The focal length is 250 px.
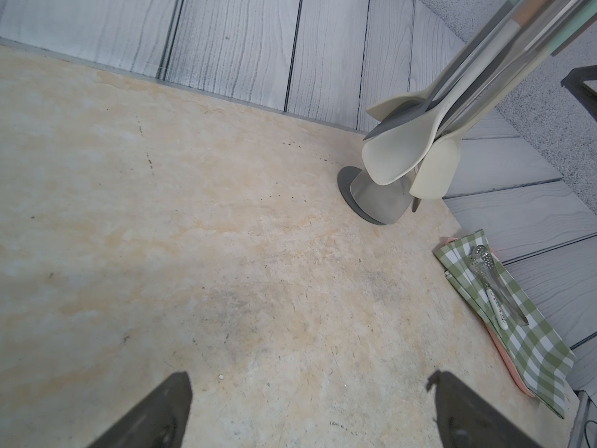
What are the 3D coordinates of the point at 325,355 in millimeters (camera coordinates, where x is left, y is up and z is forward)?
(-30, -138, 273)

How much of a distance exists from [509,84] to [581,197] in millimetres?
403

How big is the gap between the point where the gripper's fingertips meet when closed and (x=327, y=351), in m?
0.20

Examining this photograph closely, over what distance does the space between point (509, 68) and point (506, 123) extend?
1.293 ft

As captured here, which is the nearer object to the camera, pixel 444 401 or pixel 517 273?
pixel 444 401

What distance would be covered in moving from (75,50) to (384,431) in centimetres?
56.3

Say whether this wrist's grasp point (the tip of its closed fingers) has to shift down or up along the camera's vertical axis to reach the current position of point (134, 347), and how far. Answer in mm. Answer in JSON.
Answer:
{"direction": "down", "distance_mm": 37}

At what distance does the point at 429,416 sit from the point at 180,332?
1.009 feet

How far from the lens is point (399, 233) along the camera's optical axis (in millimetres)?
485

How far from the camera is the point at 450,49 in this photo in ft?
2.00

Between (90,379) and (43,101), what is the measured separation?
10.79 inches

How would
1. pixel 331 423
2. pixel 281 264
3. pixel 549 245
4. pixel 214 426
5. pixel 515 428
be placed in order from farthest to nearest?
pixel 549 245 → pixel 281 264 → pixel 331 423 → pixel 214 426 → pixel 515 428

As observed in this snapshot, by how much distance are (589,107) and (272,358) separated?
402 mm

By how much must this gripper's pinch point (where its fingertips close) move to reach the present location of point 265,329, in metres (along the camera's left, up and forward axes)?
(0.036, -0.048, 0.166)

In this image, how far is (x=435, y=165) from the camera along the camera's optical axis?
363 mm

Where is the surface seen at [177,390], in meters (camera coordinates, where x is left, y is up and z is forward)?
(0.041, -0.053, 0.083)

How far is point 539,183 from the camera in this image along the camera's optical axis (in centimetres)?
56.4

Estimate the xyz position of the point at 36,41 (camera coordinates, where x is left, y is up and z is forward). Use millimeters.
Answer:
(306, 199, 312)

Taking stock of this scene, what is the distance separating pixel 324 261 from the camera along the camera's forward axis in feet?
1.15

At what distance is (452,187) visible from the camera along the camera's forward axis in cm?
70.6

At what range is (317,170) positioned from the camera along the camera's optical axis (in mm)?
462

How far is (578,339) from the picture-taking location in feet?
1.70

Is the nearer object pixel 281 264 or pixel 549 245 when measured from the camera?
pixel 281 264

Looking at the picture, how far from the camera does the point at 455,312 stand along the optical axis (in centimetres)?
43.6

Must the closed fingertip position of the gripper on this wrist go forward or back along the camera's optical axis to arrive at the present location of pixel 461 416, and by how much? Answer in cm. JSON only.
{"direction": "back", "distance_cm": 2.1}

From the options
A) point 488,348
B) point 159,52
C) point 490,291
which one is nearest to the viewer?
point 159,52

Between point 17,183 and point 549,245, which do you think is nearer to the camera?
point 17,183
